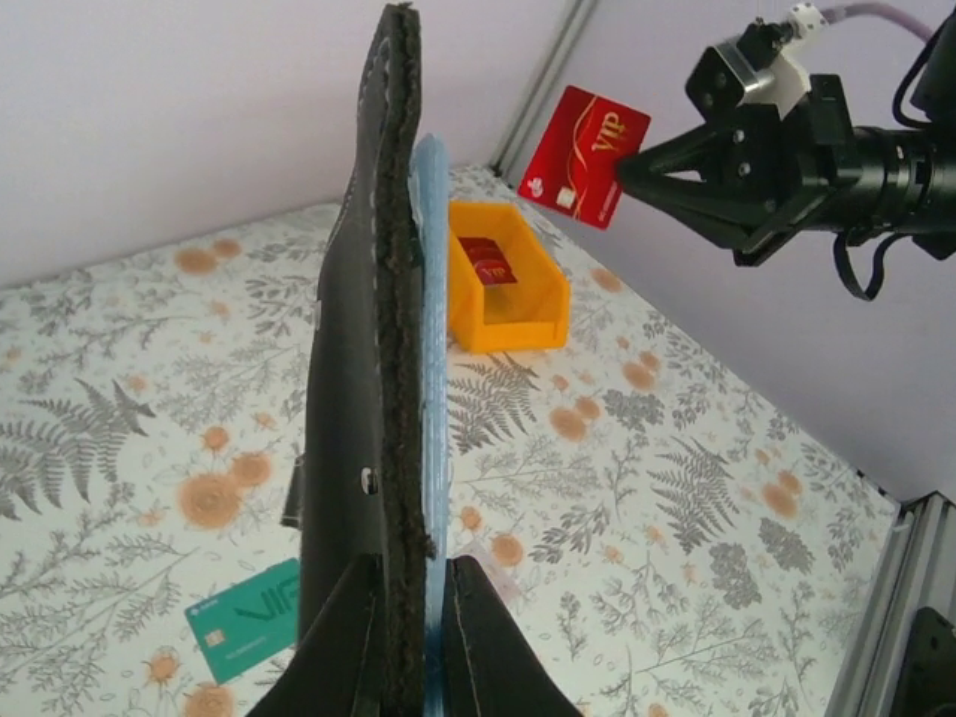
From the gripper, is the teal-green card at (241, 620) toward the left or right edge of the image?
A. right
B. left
B

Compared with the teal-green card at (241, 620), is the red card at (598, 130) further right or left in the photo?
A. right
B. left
A

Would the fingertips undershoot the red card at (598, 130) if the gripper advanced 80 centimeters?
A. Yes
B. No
B

